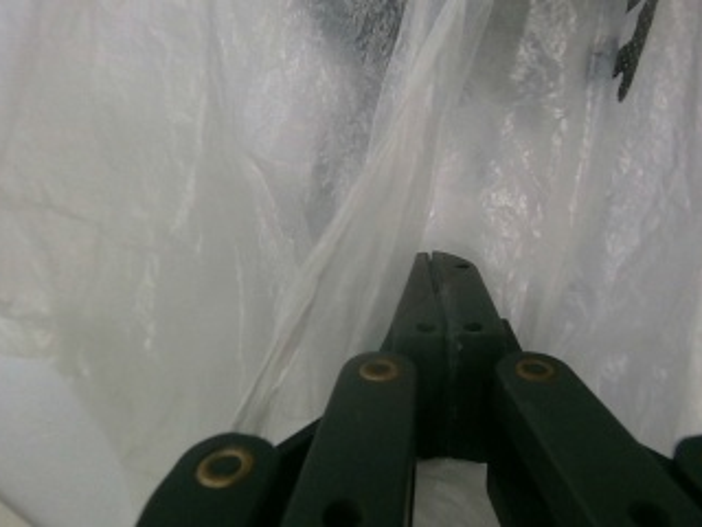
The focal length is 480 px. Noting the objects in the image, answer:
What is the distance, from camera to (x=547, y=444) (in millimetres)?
57

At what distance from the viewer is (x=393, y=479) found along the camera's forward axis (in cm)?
5.3

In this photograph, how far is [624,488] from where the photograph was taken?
1.96 inches

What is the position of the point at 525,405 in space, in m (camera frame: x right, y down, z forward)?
(0.024, 0.019, 0.063)

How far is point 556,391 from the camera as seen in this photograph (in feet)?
0.212

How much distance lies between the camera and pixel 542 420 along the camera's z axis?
60mm

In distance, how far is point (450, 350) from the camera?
0.076 meters

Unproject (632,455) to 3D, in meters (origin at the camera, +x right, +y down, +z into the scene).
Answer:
(0.033, 0.023, 0.053)

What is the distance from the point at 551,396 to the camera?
0.064 metres

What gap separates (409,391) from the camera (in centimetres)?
6.5

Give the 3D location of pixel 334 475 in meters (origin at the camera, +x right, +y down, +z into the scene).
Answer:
(-0.002, 0.024, 0.054)

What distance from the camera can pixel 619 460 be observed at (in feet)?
0.175
